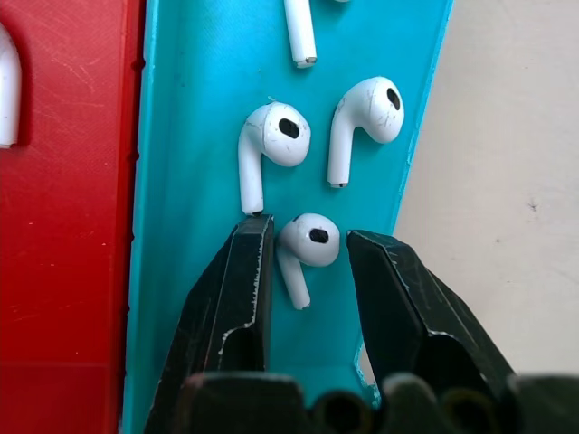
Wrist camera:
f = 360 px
depth check: point column 205, row 297 beyond point column 328, row 64?
No
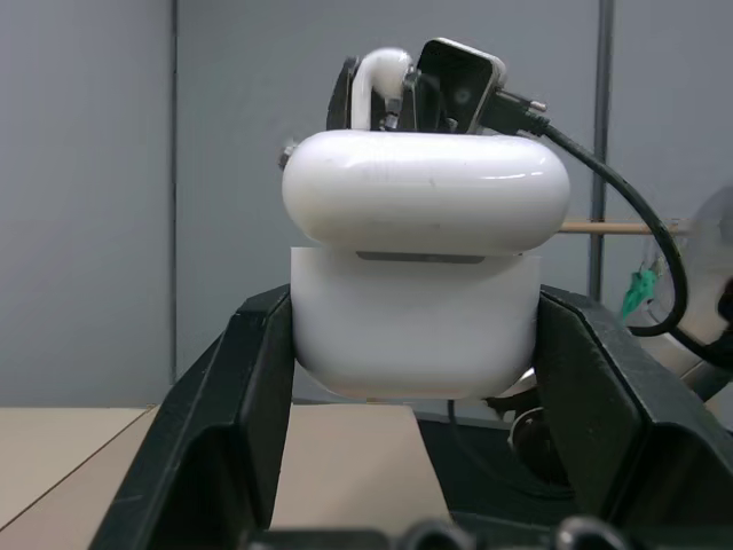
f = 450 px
depth check: point column 283, row 394 beyond point column 473, row 128?
No
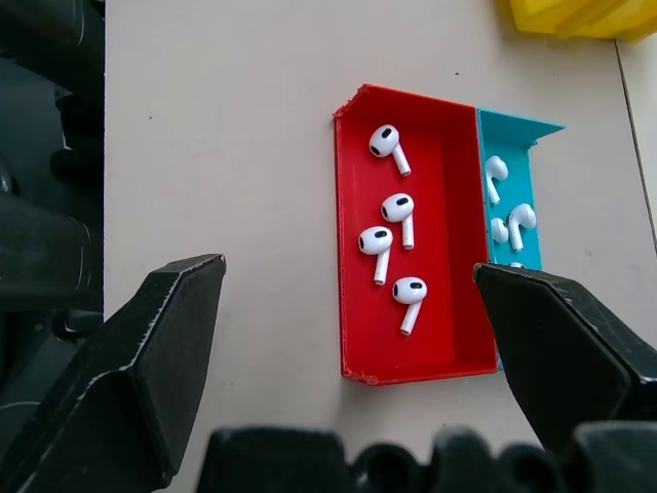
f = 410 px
depth check: point column 190, row 368 beyond point column 389, row 102?
No
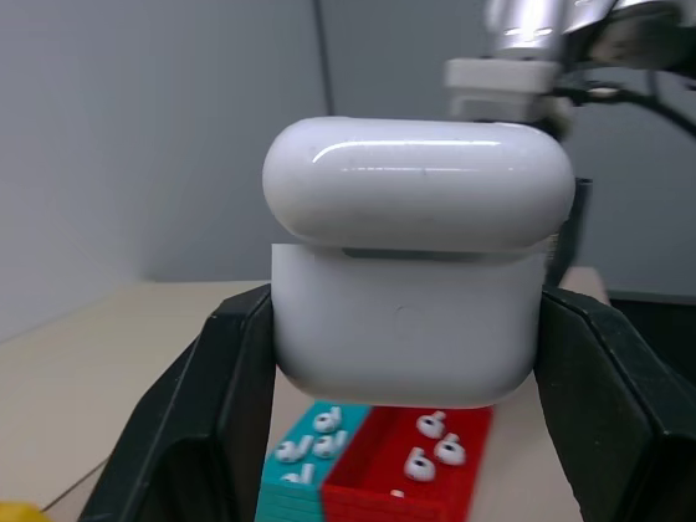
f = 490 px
depth check: point column 438, row 520 beyond point column 321, row 372?
Yes
